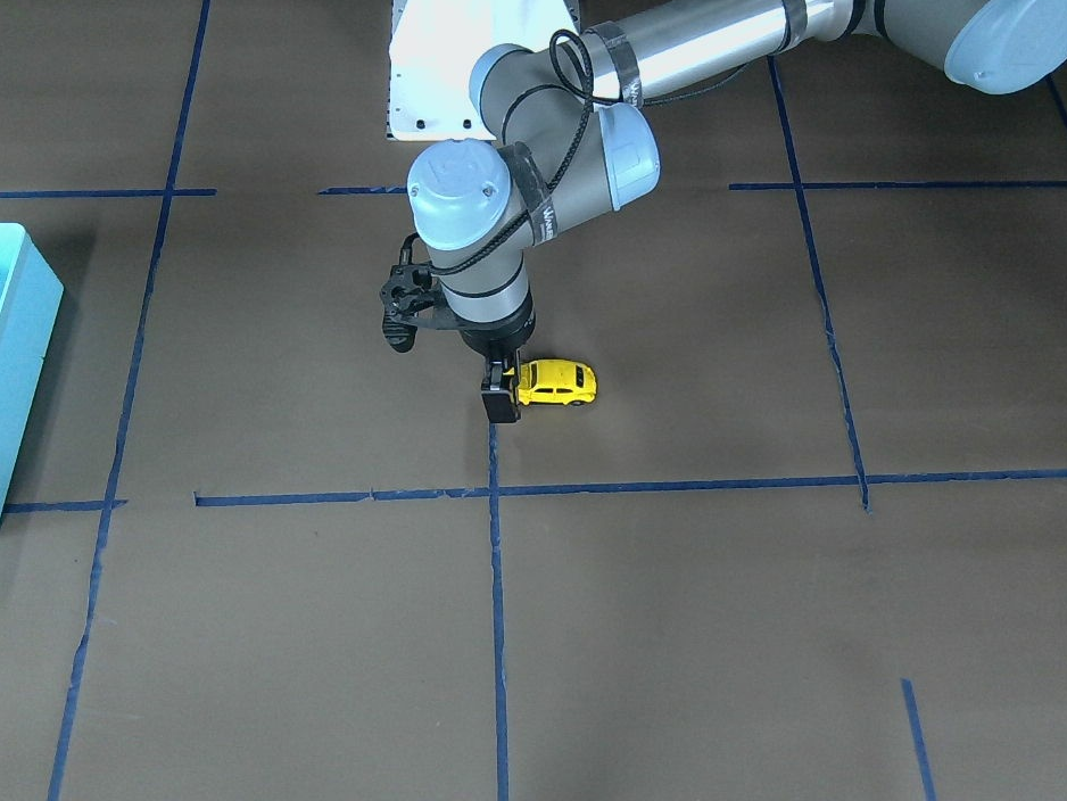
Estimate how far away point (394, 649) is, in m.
0.76
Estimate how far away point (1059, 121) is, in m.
1.08
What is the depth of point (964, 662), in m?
0.78
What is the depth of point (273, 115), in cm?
102.9
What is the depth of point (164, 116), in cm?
102.2
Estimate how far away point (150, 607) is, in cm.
77.3
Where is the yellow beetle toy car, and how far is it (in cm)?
(543, 381), 85.2 cm
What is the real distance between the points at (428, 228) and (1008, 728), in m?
0.71
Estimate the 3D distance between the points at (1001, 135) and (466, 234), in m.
0.87
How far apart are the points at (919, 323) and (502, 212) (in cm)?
59.8
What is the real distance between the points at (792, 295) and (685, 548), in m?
0.35
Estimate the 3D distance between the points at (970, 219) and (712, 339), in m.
0.40
